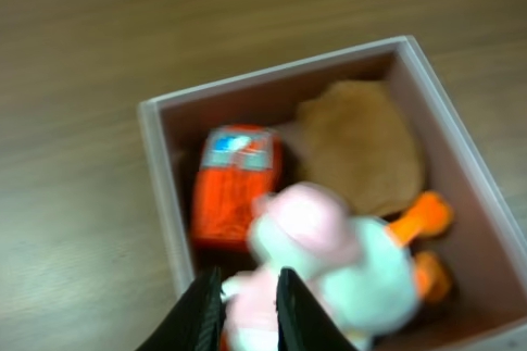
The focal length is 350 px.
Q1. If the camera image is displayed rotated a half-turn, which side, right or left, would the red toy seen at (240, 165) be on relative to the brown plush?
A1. right

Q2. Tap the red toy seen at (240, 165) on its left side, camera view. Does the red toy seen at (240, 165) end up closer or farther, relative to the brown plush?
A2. closer

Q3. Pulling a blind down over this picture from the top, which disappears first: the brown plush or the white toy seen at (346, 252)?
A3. the brown plush

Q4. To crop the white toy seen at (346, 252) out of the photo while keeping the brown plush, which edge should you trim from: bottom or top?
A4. bottom

